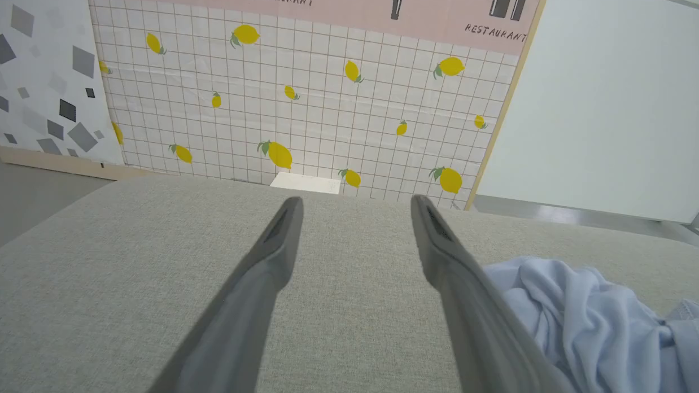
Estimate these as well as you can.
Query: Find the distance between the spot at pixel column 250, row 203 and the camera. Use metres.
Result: 0.382 metres.
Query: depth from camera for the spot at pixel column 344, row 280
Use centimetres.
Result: 27.5 centimetres.
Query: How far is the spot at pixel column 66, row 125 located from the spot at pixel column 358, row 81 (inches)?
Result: 40.4 inches.
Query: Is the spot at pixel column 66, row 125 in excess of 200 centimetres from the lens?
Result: No.
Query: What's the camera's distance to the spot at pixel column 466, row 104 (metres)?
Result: 0.832 metres.
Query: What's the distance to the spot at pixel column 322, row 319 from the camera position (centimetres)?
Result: 23.4 centimetres.
